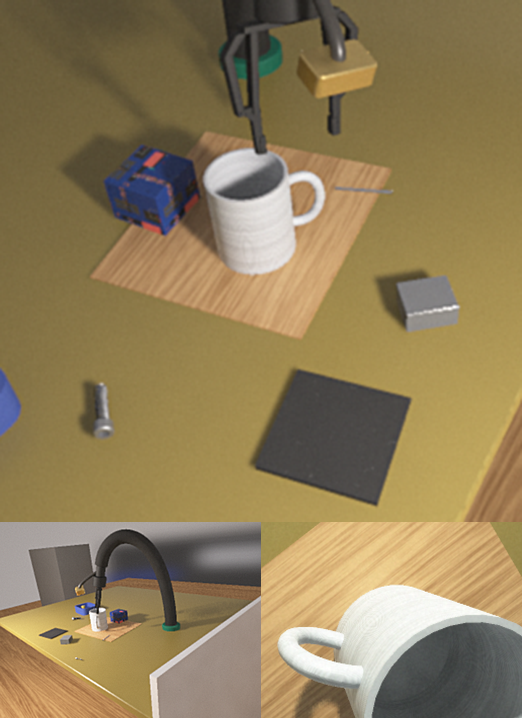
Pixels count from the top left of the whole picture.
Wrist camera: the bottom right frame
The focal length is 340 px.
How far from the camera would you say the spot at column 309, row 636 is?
About 7.3 inches.

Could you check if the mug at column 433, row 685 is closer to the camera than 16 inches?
Yes.

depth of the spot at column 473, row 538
About 9.4 inches.

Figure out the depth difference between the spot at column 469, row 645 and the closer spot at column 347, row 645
About 1.3 inches.

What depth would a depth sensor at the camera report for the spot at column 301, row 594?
About 8.4 inches.

